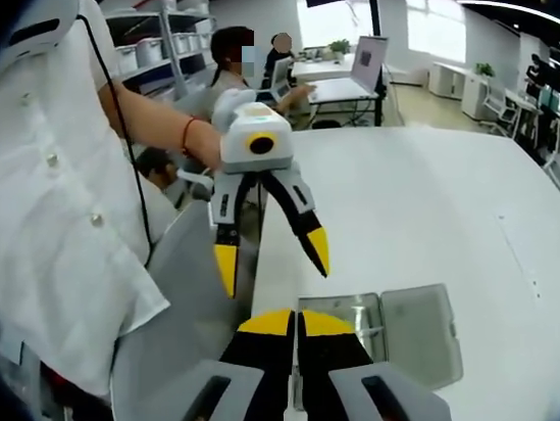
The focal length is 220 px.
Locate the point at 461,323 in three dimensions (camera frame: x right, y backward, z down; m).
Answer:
(0.285, -0.216, 0.181)

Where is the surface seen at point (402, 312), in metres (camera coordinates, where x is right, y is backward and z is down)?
(0.171, -0.245, 0.144)

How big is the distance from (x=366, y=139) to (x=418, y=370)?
0.647m

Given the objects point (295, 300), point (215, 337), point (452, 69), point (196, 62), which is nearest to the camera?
point (215, 337)

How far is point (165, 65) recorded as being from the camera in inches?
61.52

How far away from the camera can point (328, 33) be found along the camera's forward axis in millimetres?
3159

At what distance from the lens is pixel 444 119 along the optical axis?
225.9cm

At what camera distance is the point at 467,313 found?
0.730 feet

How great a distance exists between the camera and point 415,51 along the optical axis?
2.932 metres

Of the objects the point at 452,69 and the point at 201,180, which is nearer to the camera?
the point at 201,180

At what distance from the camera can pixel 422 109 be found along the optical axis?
253.3cm

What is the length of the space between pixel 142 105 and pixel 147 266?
249mm

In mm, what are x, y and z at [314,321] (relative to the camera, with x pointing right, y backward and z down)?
(16, -94, 54)

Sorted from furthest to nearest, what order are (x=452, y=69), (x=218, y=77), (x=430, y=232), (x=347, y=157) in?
(x=452, y=69) → (x=218, y=77) → (x=347, y=157) → (x=430, y=232)

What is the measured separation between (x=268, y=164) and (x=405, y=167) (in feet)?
1.495

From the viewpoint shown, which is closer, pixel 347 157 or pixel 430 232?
pixel 430 232

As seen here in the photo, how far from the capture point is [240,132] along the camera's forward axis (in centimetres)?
18.0

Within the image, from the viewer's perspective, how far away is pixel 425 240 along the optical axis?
344 mm

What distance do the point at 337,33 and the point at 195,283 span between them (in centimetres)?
476.5

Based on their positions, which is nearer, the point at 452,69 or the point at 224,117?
the point at 224,117

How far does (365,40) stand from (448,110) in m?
3.162

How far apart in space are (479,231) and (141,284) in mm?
604

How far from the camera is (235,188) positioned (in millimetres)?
219
